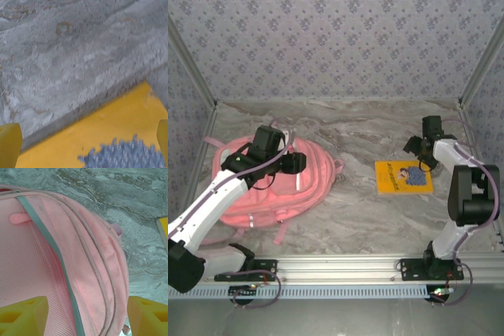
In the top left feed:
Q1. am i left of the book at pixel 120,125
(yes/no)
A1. Yes

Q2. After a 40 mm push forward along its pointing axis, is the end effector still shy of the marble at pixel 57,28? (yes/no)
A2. Yes

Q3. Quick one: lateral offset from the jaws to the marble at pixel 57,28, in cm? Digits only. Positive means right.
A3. -2.8

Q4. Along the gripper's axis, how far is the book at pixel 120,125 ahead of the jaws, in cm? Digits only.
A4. 3.1

